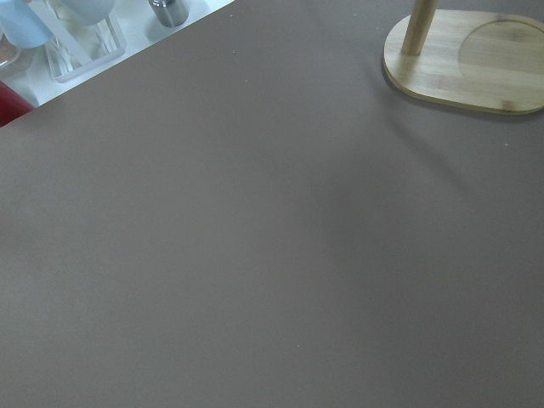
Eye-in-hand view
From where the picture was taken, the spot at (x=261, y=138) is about 50.0 cm away.
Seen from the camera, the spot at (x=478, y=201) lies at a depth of 44.4 cm.
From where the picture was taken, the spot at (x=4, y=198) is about 52.2 cm away.
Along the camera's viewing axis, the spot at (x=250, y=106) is 51.5 cm out.
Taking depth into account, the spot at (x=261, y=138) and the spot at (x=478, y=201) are 26.4 cm apart.
